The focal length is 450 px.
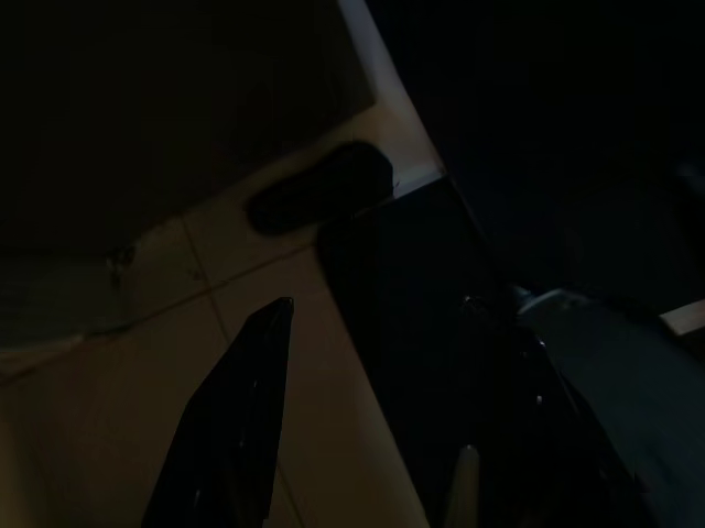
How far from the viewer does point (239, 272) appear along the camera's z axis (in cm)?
67.9

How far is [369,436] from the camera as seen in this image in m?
0.644

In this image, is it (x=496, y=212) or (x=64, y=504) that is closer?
(x=496, y=212)

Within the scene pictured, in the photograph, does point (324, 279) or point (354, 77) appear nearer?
point (354, 77)

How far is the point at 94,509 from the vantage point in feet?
2.600

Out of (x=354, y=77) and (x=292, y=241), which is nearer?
(x=354, y=77)

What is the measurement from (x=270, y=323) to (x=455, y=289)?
0.542 m

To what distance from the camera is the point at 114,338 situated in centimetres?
73.6

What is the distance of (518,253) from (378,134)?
25.2 cm

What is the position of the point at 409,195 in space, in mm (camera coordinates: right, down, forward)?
(74, -98, 623)

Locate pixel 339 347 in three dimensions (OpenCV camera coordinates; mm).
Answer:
(-23, 118, 649)

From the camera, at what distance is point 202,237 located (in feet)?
2.266

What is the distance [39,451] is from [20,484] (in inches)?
3.17

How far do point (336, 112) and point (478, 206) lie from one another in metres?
0.226

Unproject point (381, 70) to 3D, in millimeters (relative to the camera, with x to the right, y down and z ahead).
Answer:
(36, -274, 627)

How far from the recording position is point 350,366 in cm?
64.7

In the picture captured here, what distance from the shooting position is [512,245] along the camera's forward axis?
59.5 cm

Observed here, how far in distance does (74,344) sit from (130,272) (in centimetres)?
13.5

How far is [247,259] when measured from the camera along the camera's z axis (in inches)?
26.60

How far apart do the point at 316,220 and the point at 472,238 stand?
8.61 inches

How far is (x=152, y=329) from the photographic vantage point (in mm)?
718
